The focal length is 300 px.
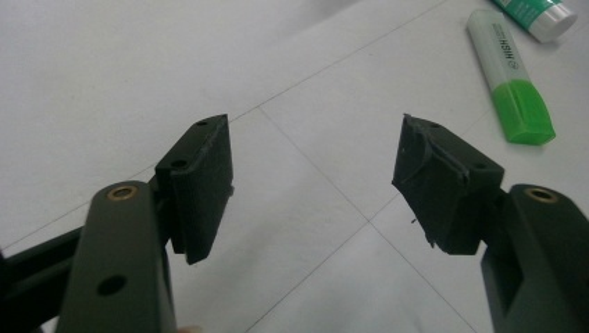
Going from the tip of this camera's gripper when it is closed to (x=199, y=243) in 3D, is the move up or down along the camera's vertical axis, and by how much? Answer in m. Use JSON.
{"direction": "down", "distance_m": 0.027}

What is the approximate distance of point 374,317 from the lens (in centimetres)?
13.0

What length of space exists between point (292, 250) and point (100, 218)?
9.0 cm

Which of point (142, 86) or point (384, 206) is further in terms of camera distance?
point (142, 86)

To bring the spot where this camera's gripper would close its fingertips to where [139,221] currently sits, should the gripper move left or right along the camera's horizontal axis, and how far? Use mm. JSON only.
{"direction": "left", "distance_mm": 39}

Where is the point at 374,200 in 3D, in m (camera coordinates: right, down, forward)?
(0.042, 0.018, 0.158)

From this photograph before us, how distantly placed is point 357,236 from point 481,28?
190 millimetres

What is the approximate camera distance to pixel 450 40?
23.1 cm

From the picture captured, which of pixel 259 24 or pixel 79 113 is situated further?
pixel 259 24

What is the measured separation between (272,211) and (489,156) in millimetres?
133

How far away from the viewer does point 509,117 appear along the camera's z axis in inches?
7.29

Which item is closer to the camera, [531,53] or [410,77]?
[410,77]

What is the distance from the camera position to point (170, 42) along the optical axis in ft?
0.668

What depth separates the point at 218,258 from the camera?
0.447ft

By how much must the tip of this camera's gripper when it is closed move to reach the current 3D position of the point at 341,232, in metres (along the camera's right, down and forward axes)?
(0.018, 0.037, 0.040)

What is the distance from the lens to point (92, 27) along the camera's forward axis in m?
0.204

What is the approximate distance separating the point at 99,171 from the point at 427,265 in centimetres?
16.8

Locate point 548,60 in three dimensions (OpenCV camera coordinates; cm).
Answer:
(19.4, -8.2, 22.9)

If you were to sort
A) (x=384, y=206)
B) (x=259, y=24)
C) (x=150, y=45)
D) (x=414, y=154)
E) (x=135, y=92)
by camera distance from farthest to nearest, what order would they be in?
(x=259, y=24) → (x=150, y=45) → (x=135, y=92) → (x=384, y=206) → (x=414, y=154)

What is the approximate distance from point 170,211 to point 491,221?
8.4 centimetres

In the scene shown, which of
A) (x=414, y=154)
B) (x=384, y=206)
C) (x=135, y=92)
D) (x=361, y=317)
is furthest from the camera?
(x=135, y=92)

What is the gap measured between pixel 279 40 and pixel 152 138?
11.2 cm

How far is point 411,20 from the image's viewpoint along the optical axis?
0.240 meters

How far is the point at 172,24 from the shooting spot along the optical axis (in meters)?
0.213

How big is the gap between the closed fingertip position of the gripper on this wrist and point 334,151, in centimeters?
6.6

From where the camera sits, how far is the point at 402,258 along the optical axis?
144 mm

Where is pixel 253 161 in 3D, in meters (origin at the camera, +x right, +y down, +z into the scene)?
(-0.022, -0.003, 0.163)
